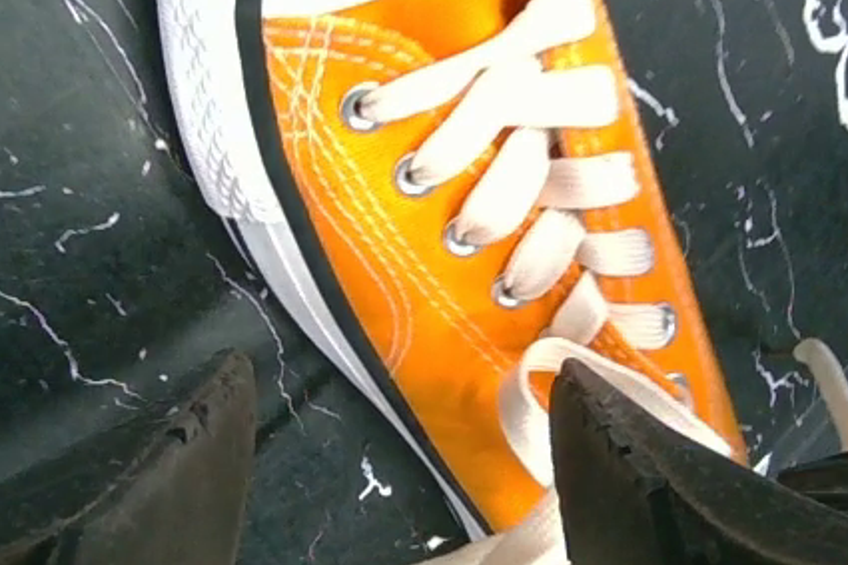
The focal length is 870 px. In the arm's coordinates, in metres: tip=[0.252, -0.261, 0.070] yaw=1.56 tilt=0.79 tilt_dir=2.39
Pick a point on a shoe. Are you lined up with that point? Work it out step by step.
Shoe: at (418, 148)
Where the gripper would land, going straight down: (312, 308)
Offset right in the picture ~ 0.014 m
Offset up in the picture ~ 0.034 m
Picture right, in the arm's axes = (cos(yaw), sin(yaw)) = (cos(1.56), sin(1.56)) = (0.011, 1.000)
Picture up, in the arm's axes = (-sin(yaw), cos(yaw)) = (-1.000, 0.011)
Move = offset right * picture right + offset up * picture up = 0.014 * (0.011, 1.000) + 0.034 * (-1.000, 0.011) = (-0.034, 0.014) m
Target = tip + move = (0.252, -0.261) + (-0.034, 0.014) = (0.218, -0.247) m
Length of the move = sqrt((-0.034)**2 + 0.014**2) = 0.037 m
Lined up (within 0.02 m)? 0.037 >= 0.02, so no
